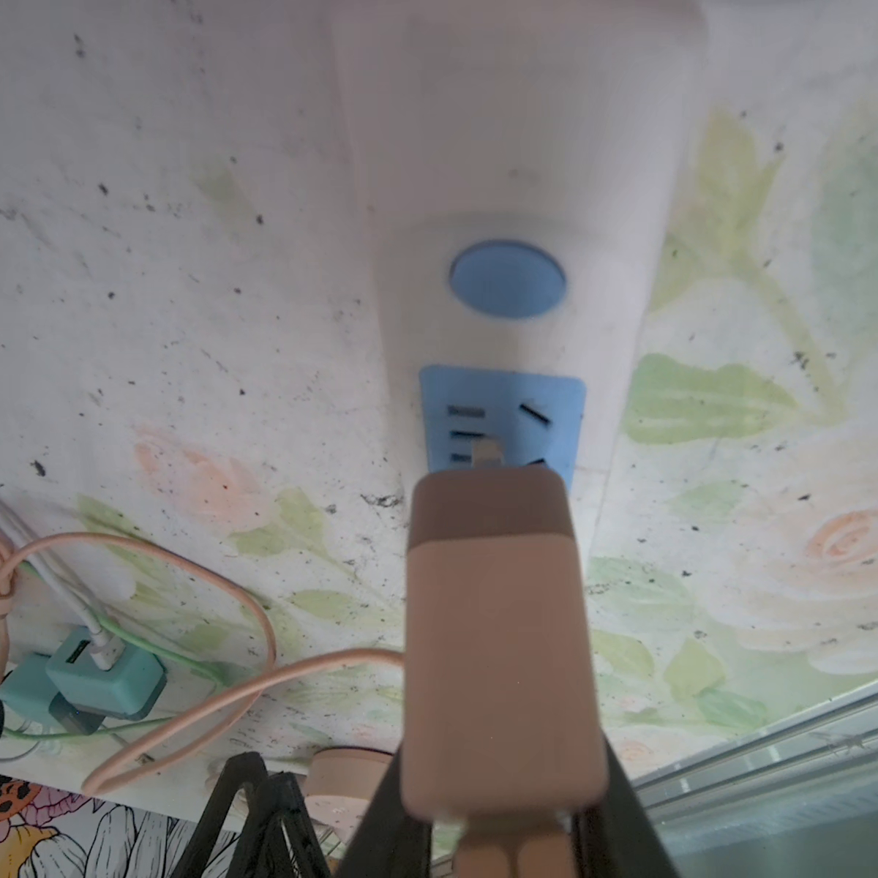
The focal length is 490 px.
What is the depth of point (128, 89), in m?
0.099
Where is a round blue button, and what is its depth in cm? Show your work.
Pixel: (505, 279)
Edges: (450, 275), (565, 283)
Size in pixels = sqrt((565 - 450)^2 + (283 - 275)^2) = 115 px
Actual size: about 2.0 cm
Depth = focal length * actual size / size in pixels = 490 * 2.0 / 115 = 8.5 cm
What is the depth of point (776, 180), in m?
0.096
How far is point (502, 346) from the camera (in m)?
0.093
